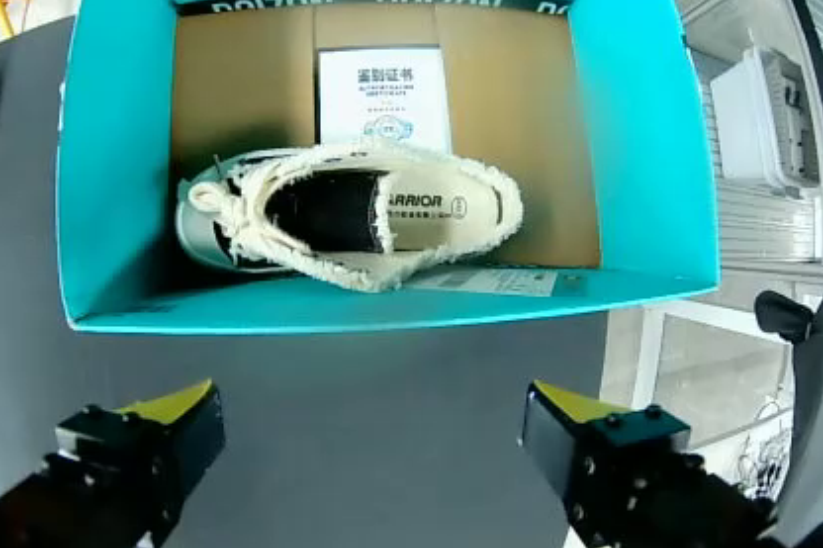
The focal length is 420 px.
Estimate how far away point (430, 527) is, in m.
0.355
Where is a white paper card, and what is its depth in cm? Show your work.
Pixel: (384, 91)
Edges: (317, 99), (446, 99)
Span in the image = 446 − 317 = 129 px
Real span ≈ 11.2 cm
Distance = focal length × real span / span in the image = 420 × 11.2 / 129 = 36.5 cm
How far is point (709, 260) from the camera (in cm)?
20.1
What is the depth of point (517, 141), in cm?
34.4
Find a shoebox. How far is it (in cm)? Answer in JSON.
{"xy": [117, 131], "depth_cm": 25.2}
